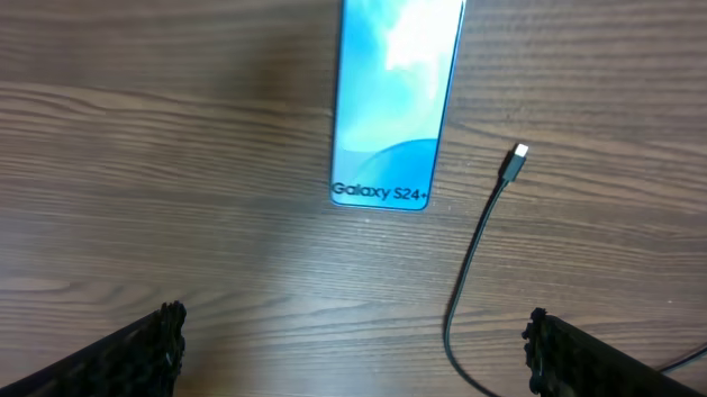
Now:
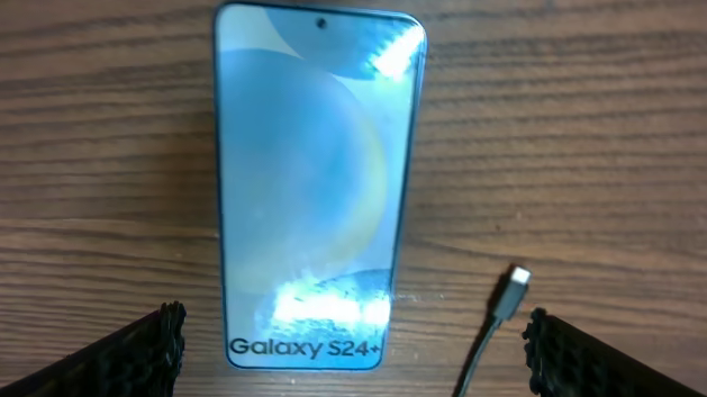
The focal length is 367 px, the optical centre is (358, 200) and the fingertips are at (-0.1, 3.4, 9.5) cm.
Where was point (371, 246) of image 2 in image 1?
[426, 122]
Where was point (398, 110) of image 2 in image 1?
[448, 33]
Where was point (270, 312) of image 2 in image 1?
[360, 165]
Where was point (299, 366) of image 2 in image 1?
[374, 204]
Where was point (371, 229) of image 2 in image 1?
[427, 111]
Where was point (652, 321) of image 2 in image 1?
[614, 193]
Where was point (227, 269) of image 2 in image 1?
[337, 133]
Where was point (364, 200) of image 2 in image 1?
[424, 91]
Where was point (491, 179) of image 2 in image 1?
[505, 82]
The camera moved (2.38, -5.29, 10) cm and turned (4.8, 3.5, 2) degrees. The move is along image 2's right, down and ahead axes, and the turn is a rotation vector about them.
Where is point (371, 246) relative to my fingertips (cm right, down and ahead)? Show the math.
Match in image 1: (426, 122)
Lens distortion: small
With the camera's turn undone = (426, 122) rotated by (-4.8, -3.5, -2) degrees = (400, 152)
Parallax in y = 152 - 246 = -94 px
Pixels from centre = 152 - 200 = -48 px
Depth = (focal length × move down - pixels from centre × move ahead) / parallax = (367 × (-5.29) - (-48) × 10) / (-94) = (-1941.43 - (-480)) / (-94) = -1461.43 / (-94) = 15.5 cm
Right of the camera = (x - centre x) × depth / focal length = (371 - 358) × 15.5 / 367 = 0.5 cm
Down from the camera = (y - centre y) × depth / focal length = (246 - 200) × 15.5 / 367 = 1.9 cm
Offset = (right, down, depth) - fingertips = (0.5, 1.9, 15.5) - (-0.1, 3.4, 9.5) = (0.6, -1.5, 6.0) cm
Between the fingers? no
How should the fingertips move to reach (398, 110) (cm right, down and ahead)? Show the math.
Match in image 1: (448, 33)
Lens distortion: small
With the camera's turn undone = (448, 33) rotated by (-4.8, -3.5, -2) degrees = (417, 68)
Parallax in y = 68 - 110 = -42 px
Pixels from centre = 68 - 200 = -132 px
Depth = (focal length × move down - pixels from centre × move ahead) / parallax = (367 × (-5.29) - (-132) × 10) / (-42) = (-1941.43 - (-1320)) / (-42) = -621.43 / (-42) = 14.8 cm
Right of the camera = (x - centre x) × depth / focal length = (398 - 358) × 14.8 / 367 = 1.6 cm
Down from the camera = (y - centre y) × depth / focal length = (110 - 200) × 14.8 / 367 = -3.6 cm
Offset = (right, down, depth) - fingertips = (1.6, -3.6, 14.8) - (-0.1, 3.4, 9.5) = (1.7, -7.0, 5.3) cm
Between the fingers? no
